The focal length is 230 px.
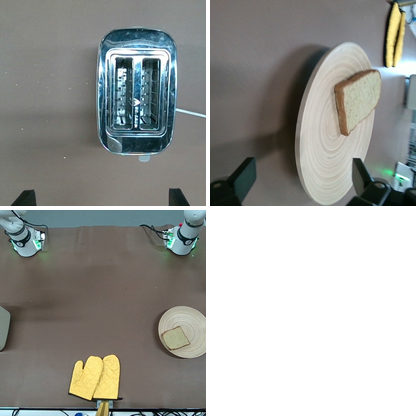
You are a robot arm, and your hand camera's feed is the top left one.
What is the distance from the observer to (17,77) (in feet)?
2.06

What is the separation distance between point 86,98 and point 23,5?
293 mm

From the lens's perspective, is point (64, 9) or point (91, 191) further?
point (91, 191)

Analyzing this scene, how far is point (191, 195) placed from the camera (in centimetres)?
63.8

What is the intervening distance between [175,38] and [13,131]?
0.51 meters

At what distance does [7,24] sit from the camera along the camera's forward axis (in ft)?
2.02

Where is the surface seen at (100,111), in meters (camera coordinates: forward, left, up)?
(0.443, 0.005, -0.017)

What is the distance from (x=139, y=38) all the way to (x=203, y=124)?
33.9 centimetres

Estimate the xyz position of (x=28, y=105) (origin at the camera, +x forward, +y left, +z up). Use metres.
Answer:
(0.634, 0.204, -0.008)

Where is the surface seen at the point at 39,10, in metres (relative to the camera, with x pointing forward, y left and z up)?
(0.607, 0.166, 0.243)

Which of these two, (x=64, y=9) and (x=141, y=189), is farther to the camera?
(x=141, y=189)

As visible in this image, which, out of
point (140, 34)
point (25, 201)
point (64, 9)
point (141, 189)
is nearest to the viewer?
point (25, 201)

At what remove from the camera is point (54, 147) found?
2.110 feet

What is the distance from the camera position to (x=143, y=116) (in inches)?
20.76

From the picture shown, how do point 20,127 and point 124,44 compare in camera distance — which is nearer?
point 124,44

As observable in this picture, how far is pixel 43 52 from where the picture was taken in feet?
2.03

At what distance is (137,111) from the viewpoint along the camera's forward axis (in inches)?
17.21

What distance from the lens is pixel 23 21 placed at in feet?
2.01

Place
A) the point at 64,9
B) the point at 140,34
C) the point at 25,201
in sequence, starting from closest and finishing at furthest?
the point at 25,201
the point at 140,34
the point at 64,9

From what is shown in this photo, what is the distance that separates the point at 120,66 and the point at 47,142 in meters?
0.30

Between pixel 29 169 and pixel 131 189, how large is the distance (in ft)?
0.99

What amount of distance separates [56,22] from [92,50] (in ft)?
0.39

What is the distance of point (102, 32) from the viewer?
605mm
